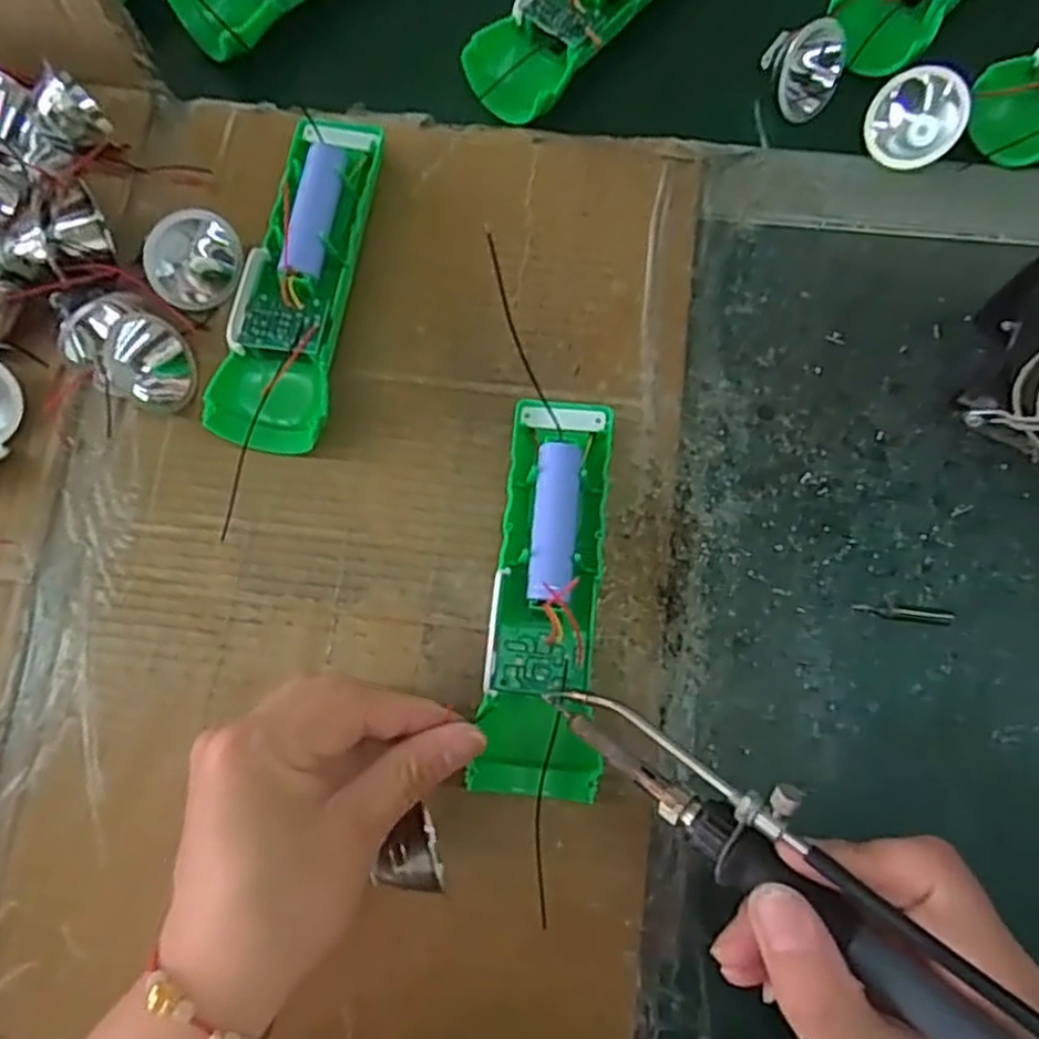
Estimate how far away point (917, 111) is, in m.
0.350
